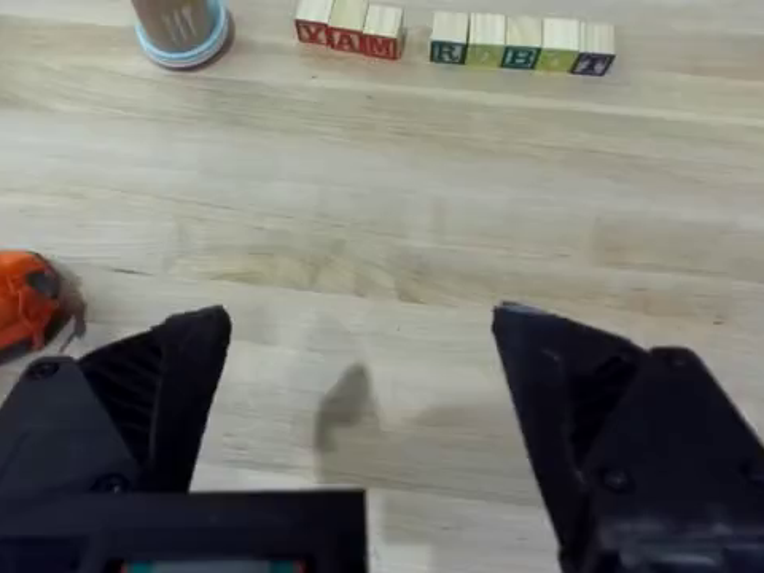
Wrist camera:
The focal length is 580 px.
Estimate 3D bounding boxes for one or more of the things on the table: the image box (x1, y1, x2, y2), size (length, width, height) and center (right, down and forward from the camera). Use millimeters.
- wooden letter block: [571, 22, 616, 76]; [29, 26, 30]; [175, -195, 492] mm
- wooden letter block: [501, 16, 543, 70]; [31, 27, 30]; [116, -203, 494] mm

